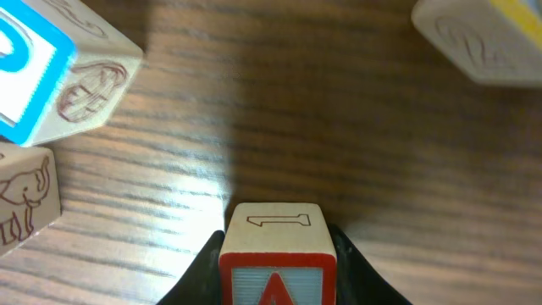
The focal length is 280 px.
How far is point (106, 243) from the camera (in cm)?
10.6
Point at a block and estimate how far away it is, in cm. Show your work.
Pixel: (277, 261)
Edges: (220, 253), (335, 253)
Size in pixels = 335 - 220 = 115 px
Physical size ≈ 3.0 cm
Depth = focal length × physical size / size in pixels = 280 × 3.0 / 115 = 7.3 cm
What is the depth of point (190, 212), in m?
0.101
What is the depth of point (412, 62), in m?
0.083
